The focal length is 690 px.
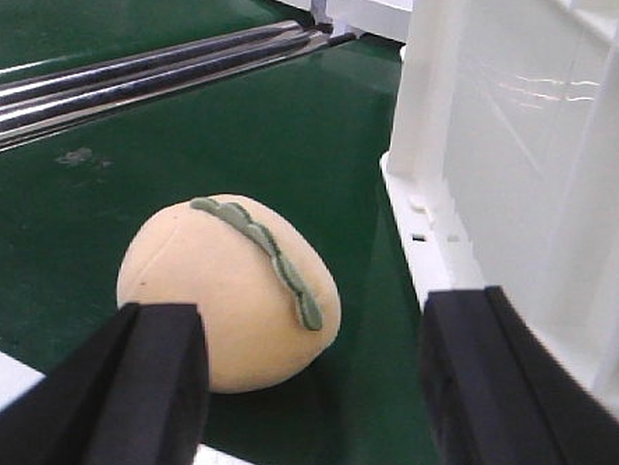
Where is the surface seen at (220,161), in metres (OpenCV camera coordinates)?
(-0.058, -0.047, 0.450)

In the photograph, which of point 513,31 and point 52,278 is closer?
point 513,31

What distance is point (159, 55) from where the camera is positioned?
600mm

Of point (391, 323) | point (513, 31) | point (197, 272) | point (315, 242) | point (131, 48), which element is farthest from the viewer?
point (131, 48)

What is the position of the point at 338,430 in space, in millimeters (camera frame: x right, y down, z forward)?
(11, 78, 284)

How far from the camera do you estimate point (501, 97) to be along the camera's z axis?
0.912ft

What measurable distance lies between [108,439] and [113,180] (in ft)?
1.16

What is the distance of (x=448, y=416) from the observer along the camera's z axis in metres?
0.09

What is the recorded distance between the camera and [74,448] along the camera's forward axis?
78mm

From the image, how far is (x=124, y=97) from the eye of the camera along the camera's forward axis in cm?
52.4

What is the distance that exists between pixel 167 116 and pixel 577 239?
35.4 centimetres

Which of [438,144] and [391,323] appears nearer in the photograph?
[391,323]

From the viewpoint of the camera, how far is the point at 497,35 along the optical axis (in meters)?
0.28

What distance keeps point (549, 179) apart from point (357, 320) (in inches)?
5.09

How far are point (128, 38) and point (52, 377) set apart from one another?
581mm

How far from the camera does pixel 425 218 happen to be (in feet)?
1.31

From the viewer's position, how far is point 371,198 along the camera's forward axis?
427mm

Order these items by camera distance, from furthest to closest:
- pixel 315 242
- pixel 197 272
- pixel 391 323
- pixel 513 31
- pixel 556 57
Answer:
1. pixel 315 242
2. pixel 391 323
3. pixel 197 272
4. pixel 513 31
5. pixel 556 57

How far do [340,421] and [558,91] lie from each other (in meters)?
0.15

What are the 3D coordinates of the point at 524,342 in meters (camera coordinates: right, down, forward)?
(0.029, 0.015, 0.096)

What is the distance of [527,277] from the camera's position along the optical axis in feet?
0.85

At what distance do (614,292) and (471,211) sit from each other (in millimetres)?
127

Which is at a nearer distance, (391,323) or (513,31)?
(513,31)
